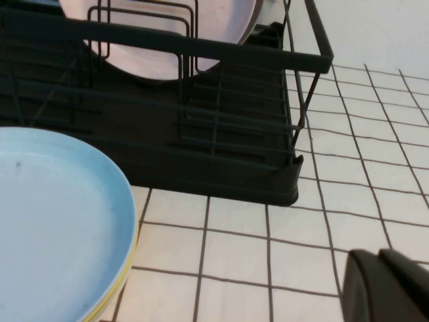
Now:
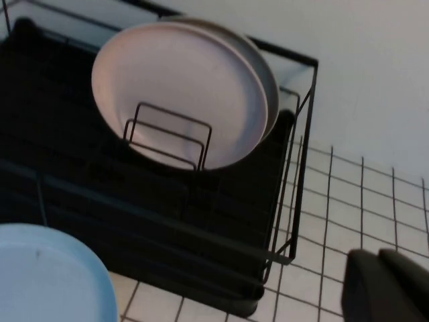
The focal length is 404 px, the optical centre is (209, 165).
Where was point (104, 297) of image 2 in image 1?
[110, 196]
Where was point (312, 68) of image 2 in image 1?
out of view
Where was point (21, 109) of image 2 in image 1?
out of view
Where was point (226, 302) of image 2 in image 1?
[260, 189]
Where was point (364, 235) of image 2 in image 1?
[392, 122]
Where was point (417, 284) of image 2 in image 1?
on the gripper
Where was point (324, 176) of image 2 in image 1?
[331, 82]
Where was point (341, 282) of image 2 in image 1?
[385, 160]
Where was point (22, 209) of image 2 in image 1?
out of view
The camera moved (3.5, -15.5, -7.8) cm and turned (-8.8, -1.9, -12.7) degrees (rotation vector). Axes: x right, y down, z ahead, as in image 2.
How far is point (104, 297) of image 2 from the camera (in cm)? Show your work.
Match in image 1: (110, 196)
Lens distortion: small
Without the rotation = (110, 196) rotated by (8.8, 1.9, 12.7) degrees = (126, 113)
Parallax in y = 113 - 297 = -184 px
Pixels from centre = 113 - 165 = -52 px
Depth = (focal length × move down - pixels from centre × move ahead) / parallax = (404 × (-15.5) - (-52) × (-7.8)) / (-184) = (-6262 - 405.6) / (-184) = -6667.6 / (-184) = 36.2 cm
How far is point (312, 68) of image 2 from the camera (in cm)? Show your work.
Match in image 1: out of view, so can't triangulate
Depth ≈ 51.8 cm
